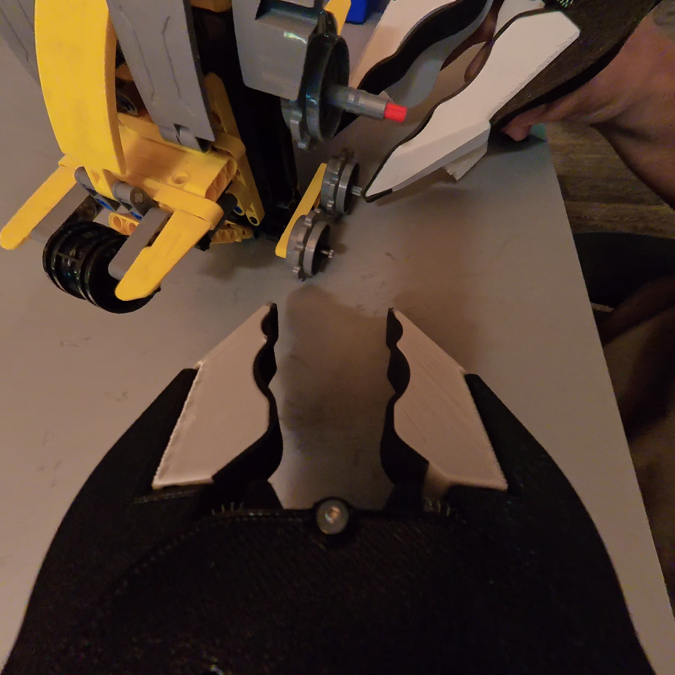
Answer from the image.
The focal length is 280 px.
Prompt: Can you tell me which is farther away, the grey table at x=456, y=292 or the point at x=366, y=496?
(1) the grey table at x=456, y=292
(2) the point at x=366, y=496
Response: (1)

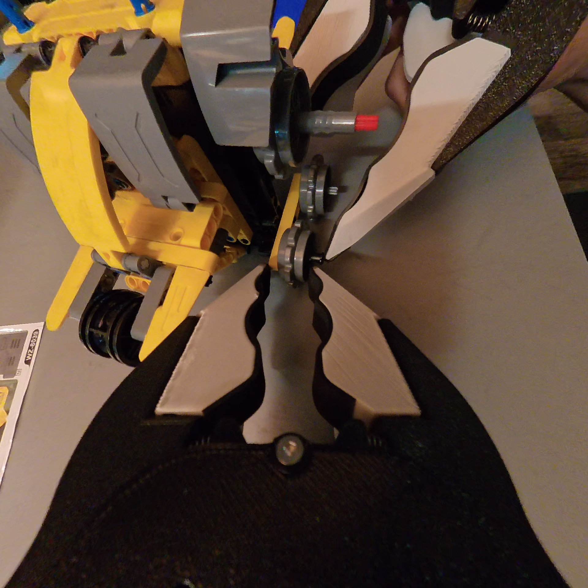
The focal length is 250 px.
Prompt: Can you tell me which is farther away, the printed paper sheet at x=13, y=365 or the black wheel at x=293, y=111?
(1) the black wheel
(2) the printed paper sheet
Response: (2)

